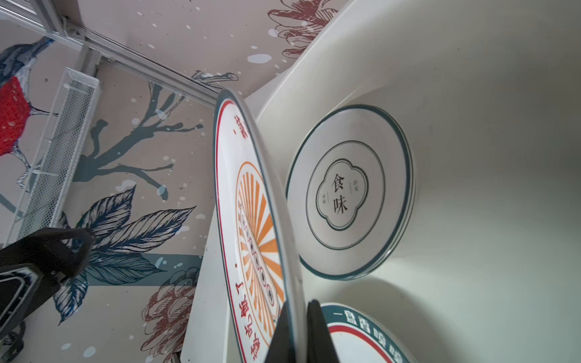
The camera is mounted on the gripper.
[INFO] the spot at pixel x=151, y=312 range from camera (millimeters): 656
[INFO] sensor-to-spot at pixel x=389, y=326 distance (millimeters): 193
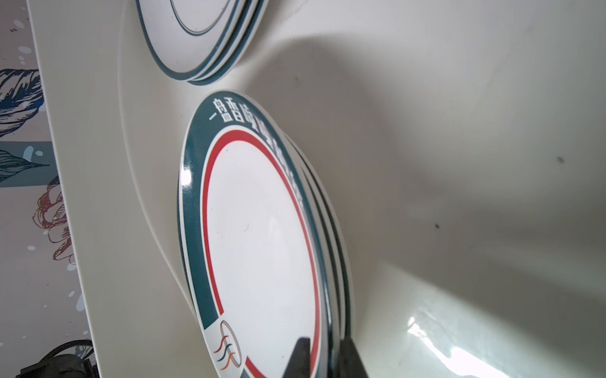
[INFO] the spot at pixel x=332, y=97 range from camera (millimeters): 124
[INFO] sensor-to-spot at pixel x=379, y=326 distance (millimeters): 122
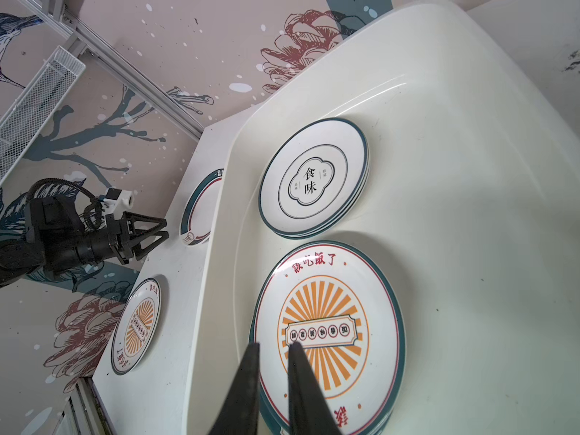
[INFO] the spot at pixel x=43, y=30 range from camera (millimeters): 524
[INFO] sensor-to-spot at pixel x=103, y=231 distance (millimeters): 443
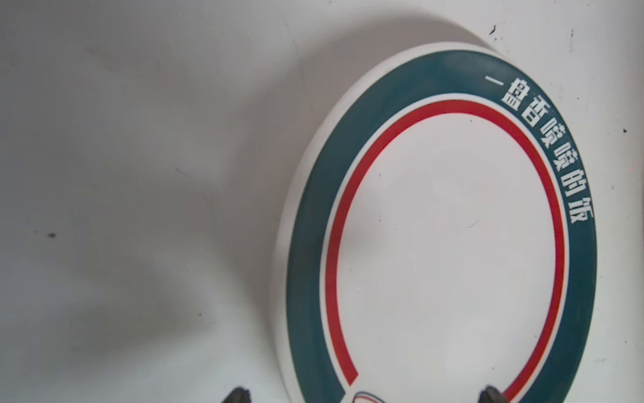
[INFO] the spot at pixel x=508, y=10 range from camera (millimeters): 174
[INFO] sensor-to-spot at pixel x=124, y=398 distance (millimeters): 108
